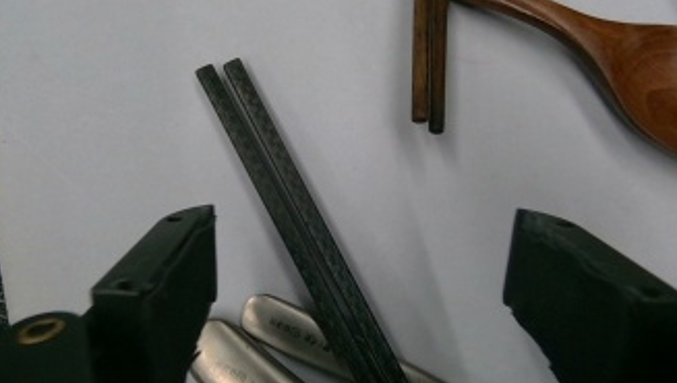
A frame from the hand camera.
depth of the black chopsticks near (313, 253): 12.8 centimetres.
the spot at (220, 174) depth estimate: 13.6 centimetres.
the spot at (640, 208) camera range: 13.7 centimetres.
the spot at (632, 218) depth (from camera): 13.6 centimetres.
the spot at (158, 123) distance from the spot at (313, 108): 4.9 centimetres.
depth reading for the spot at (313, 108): 14.2 centimetres.
